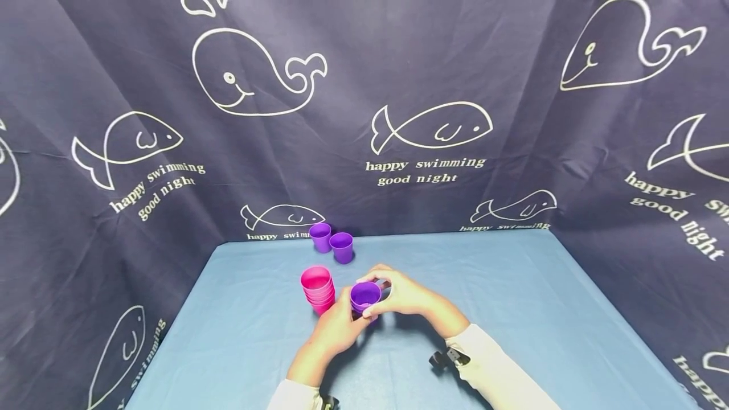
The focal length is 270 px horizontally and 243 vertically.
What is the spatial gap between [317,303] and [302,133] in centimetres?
37.8

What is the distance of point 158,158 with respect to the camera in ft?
2.015

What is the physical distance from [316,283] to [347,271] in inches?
7.63

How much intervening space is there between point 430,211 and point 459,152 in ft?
0.708

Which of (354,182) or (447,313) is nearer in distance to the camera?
(447,313)

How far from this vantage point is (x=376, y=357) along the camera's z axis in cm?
53.4

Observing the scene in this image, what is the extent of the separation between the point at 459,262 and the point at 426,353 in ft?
0.881

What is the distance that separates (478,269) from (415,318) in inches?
8.63

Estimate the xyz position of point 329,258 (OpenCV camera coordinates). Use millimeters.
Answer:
(-83, 169, 756)

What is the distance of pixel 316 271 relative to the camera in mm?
536

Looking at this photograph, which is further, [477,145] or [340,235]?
[340,235]

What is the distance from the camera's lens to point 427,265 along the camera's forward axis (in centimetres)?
71.1

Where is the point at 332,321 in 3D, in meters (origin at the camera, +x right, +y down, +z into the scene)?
(-0.046, 0.231, 0.479)

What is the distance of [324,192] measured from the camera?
65.5cm

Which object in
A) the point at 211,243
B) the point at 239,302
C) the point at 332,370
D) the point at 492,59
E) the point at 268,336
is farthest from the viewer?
the point at 211,243

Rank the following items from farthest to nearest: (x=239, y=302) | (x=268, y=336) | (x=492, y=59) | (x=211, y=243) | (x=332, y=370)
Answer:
(x=211, y=243) → (x=239, y=302) → (x=268, y=336) → (x=332, y=370) → (x=492, y=59)

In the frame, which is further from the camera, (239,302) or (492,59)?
(239,302)

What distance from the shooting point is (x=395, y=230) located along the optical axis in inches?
31.11

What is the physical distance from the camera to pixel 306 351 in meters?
0.440

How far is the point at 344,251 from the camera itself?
2.323ft

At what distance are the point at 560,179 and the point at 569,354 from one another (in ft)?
1.397

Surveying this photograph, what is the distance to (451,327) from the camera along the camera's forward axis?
462 millimetres

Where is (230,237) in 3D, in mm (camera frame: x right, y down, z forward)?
(-389, 111, 816)
